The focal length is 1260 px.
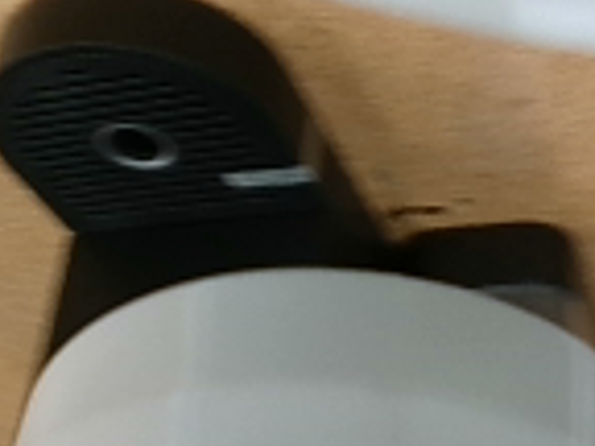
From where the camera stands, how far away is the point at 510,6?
0.154 metres

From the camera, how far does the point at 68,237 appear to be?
0.539 metres

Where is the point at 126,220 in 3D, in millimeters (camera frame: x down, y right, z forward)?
(-1, -71, 519)

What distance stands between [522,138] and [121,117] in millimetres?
153

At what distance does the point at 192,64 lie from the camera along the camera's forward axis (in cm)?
42.8

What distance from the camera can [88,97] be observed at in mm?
451

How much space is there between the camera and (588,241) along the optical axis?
0.541 metres

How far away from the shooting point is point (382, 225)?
547mm

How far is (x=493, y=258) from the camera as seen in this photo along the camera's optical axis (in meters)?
0.531

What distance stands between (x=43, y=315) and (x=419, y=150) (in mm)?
263

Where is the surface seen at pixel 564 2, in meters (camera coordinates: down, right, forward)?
(-0.027, 0.032, 0.154)

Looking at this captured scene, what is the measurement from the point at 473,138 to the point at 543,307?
0.262 feet

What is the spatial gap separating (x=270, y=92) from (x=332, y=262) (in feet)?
0.253

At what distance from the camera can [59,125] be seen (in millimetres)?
468

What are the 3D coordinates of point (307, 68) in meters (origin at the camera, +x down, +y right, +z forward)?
(-0.057, 0.004, 0.468)

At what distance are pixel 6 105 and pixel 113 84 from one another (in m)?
0.047

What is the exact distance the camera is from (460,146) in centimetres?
49.6

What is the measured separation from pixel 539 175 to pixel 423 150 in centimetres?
4.8
